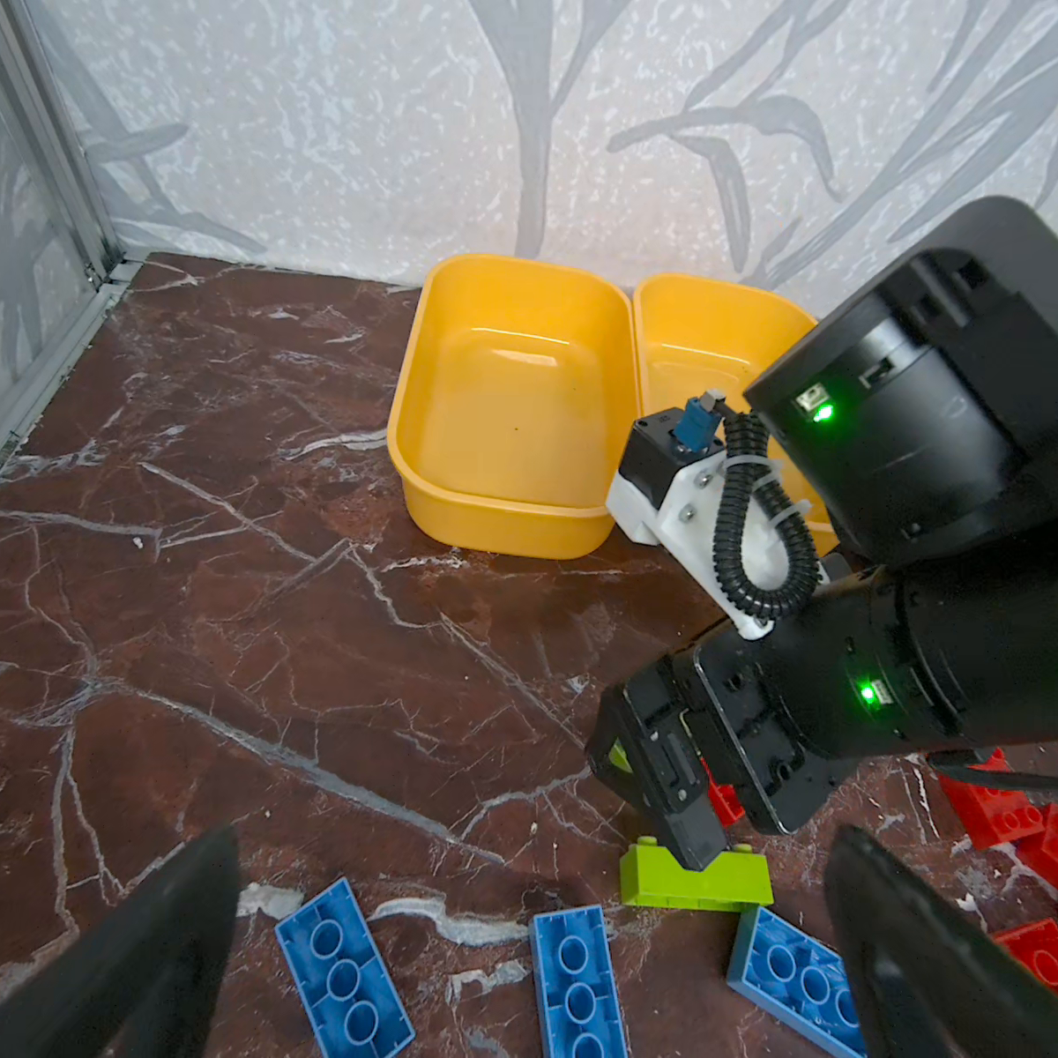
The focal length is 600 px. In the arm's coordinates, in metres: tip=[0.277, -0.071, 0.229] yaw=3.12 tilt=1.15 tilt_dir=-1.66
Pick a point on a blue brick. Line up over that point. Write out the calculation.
Blue brick: at (353, 1008)
Where the gripper would land: (447, 980)
Error right in the image ≈ -0.038 m
Error up in the image ≈ -0.010 m
Image right, in the arm's axes = (cos(yaw), sin(yaw)) = (cos(3.12), sin(3.12)) = (-1.000, 0.022)
Image up, in the arm's axes = (-sin(yaw), cos(yaw)) = (-0.022, -1.000)
Move = error right · image right + error up · image up = -0.038 · (-1.000, 0.022) + (-0.010) · (-0.022, -1.000) = (0.038, 0.009) m
Goal = tip + move = (0.277, -0.071) + (0.038, 0.009) = (0.315, -0.062) m
Length of the move = √(0.038² + 0.009²) = 0.039 m
Lined up to begin with (within 0.02 m)? 0.039 ≥ 0.02, so no
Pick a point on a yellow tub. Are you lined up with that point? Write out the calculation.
Yellow tub: at (518, 380)
Where the gripper would land: (447, 980)
Error right in the image ≈ 0.028 m
Error up in the image ≈ 0.379 m
Image right, in the arm's axes = (cos(yaw), sin(yaw)) = (cos(3.12), sin(3.12)) = (-1.000, 0.022)
Image up, in the arm's axes = (-sin(yaw), cos(yaw)) = (-0.022, -1.000)
Move = error right · image right + error up · image up = 0.028 · (-1.000, 0.022) + 0.379 · (-0.022, -1.000) = (-0.036, -0.378) m
Goal = tip + move = (0.277, -0.071) + (-0.036, -0.378) = (0.241, -0.449) m
Length of the move = √((-0.036)² + (-0.378)²) = 0.380 m
Lined up (within 0.02 m)? 0.380 ≥ 0.02, so no
